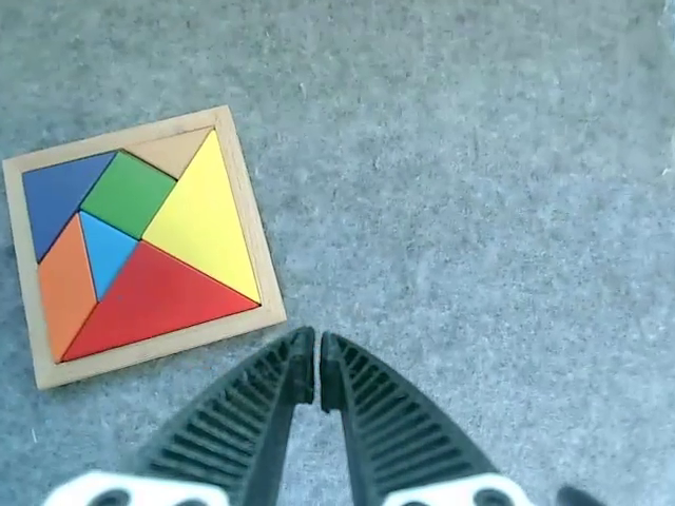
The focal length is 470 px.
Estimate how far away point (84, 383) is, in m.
0.233
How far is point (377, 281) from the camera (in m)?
0.250
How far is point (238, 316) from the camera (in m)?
0.234
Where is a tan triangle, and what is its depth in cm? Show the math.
Pixel: (174, 151)
Edges: (168, 137), (176, 178)
Apparent size = √((176 - 168)² + (178 - 137)²) = 42 px
Physical size ≈ 2.3 cm
Depth = focal length × physical size / apparent size = 470 × 2.3 / 42 = 25.7 cm
